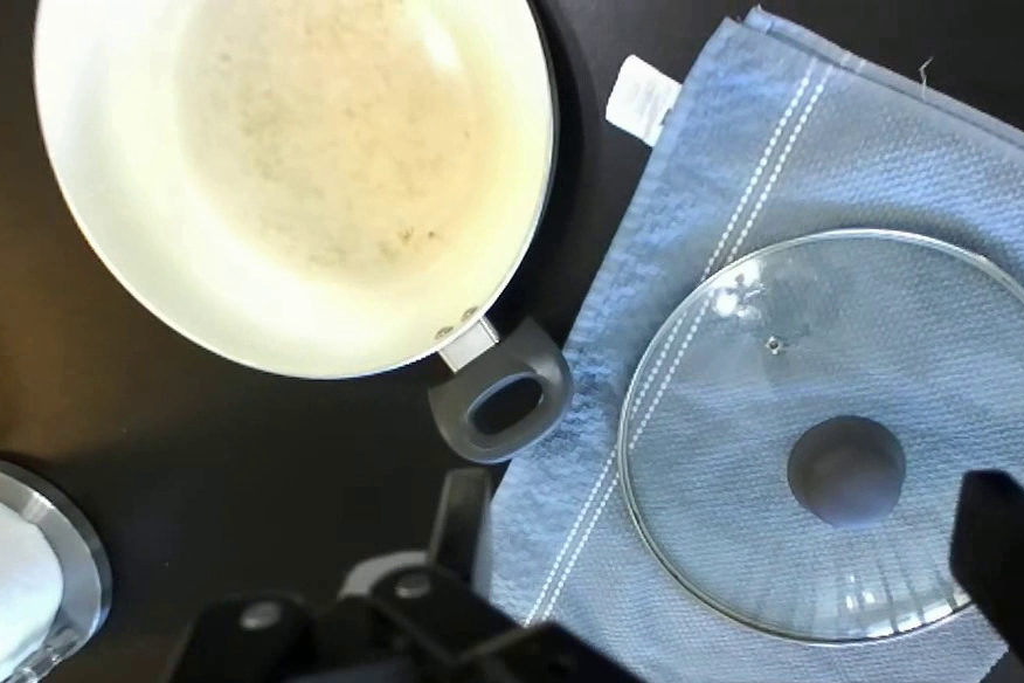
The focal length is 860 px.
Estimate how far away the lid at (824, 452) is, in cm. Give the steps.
True size: about 26.3 cm
Endpoints: (687, 588), (1006, 273)
Size in the image = sqrt((1006 - 687)^2 + (588 - 273)^2) = 448 px
Depth = focal length * true size / size in the image = 860 * 26.3 / 448 = 50.5 cm
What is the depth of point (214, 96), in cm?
48.8
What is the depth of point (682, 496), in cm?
53.7
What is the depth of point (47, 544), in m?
0.589
